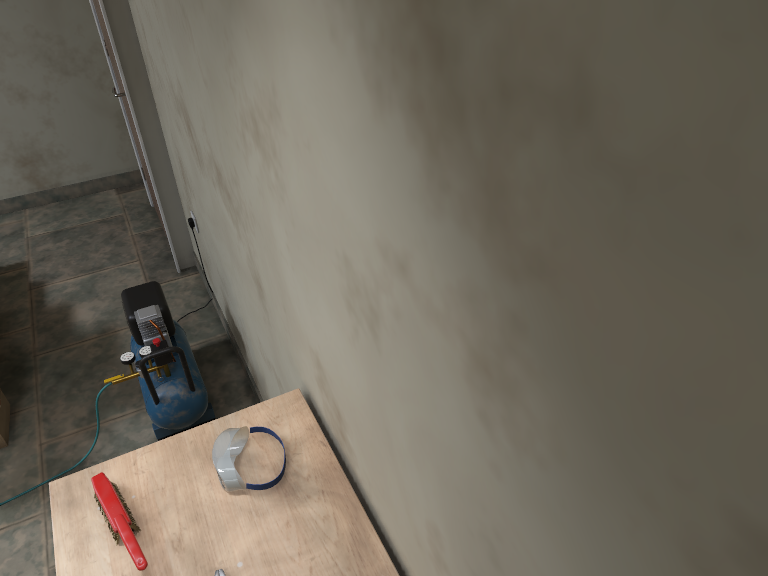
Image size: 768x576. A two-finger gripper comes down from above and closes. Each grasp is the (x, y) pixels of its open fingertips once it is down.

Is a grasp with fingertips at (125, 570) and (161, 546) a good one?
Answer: No

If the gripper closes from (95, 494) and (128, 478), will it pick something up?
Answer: No

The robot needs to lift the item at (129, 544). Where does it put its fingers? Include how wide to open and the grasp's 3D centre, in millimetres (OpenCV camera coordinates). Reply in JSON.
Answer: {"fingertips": [[109, 533], [135, 517]], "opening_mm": 56, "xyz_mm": [-549, 498, 1252]}

